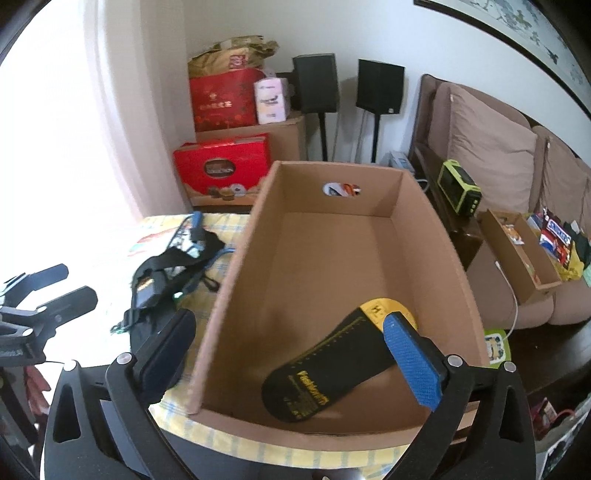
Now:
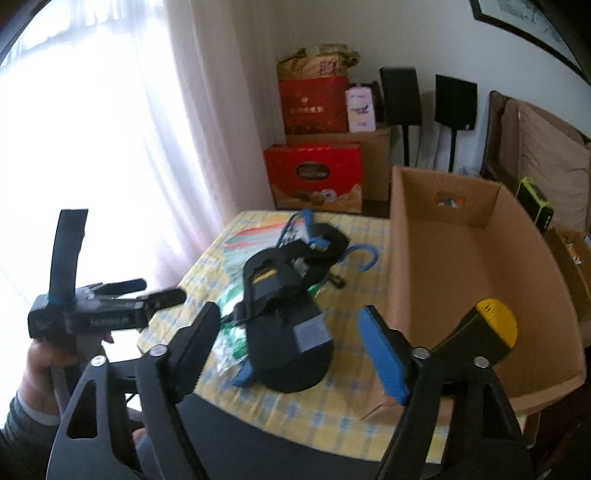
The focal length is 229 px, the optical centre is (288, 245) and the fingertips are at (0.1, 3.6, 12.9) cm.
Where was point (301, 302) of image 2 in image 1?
[163, 310]
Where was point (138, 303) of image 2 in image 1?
[27, 329]
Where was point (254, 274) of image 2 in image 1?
[138, 282]
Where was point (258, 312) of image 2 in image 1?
[136, 319]
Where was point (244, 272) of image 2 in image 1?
[133, 280]
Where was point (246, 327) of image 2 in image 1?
[130, 333]
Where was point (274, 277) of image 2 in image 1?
[151, 286]
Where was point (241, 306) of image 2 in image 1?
[126, 314]
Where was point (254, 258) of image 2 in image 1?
[140, 267]
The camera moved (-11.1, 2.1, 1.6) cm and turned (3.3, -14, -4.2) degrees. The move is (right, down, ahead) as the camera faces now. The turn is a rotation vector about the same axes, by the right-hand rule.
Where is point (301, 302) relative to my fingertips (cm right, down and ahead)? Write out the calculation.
Same point in image 1: (163, 310)
Lens distortion: too large to triangulate
Depth by eye ≈ 25.8 cm
Right of the camera ≈ 1.4 cm
Down from the camera ≈ 6.6 cm
Offset = (right, down, depth) − fingertips = (1.4, 6.6, 25.8) − (0.1, 3.6, 12.9) = (1.3, 3.0, 12.9) cm
Would closing now pinch that exact spot? no
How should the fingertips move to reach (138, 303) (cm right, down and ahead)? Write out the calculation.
Same point in image 1: (27, 329)
Lens distortion: too large to triangulate
Depth by eye ≈ 14.6 cm
Right of the camera ≈ -11.7 cm
Down from the camera ≈ 4.5 cm
Offset = (right, down, depth) − fingertips = (-11.7, 4.5, 14.6) − (0.1, 3.6, 12.9) = (-11.8, 0.9, 1.7) cm
Would closing now pinch that exact spot? no
